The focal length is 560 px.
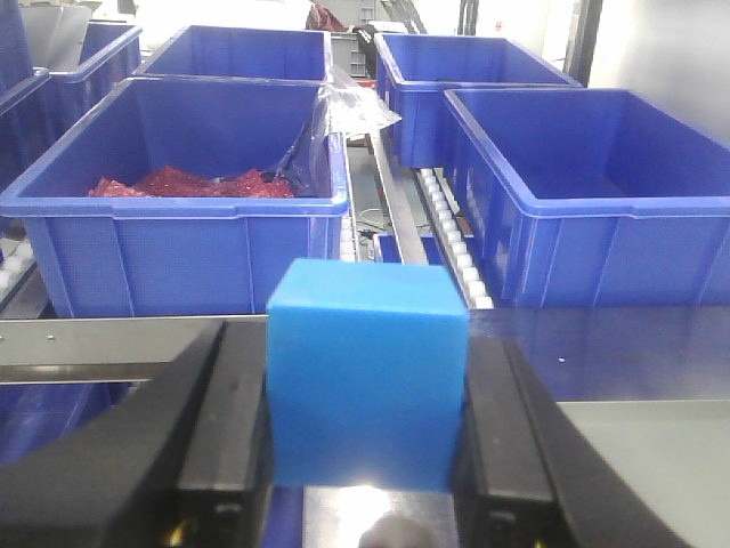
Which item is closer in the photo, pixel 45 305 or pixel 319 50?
pixel 45 305

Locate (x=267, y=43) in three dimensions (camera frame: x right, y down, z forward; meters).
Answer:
(-0.192, -0.474, 1.304)

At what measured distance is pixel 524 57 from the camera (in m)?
1.256

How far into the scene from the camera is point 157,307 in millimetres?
646

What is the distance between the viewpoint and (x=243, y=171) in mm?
1020

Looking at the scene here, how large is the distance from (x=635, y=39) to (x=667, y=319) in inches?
33.75

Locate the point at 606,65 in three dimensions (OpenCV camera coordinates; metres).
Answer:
(0.617, -0.444, 1.371)

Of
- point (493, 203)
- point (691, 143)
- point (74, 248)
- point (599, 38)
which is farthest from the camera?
point (599, 38)

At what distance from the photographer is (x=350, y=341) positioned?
0.304ft

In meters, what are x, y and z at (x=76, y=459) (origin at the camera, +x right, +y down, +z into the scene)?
(-0.034, 0.026, 0.070)

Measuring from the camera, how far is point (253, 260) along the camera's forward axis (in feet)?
2.055

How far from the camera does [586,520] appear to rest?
6.8 cm

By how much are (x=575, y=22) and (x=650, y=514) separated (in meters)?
1.560

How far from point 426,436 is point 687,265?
2.233 feet

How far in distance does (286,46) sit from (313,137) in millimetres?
557

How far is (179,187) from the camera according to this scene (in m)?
0.881

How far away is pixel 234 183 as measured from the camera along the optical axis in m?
0.836

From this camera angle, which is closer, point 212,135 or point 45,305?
point 45,305

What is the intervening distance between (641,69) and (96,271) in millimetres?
1182

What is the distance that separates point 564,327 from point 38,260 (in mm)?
569

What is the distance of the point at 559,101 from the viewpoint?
1006 mm

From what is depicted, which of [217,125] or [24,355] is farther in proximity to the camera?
[217,125]

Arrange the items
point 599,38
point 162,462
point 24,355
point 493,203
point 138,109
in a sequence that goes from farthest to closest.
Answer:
point 599,38 > point 138,109 > point 493,203 > point 24,355 > point 162,462
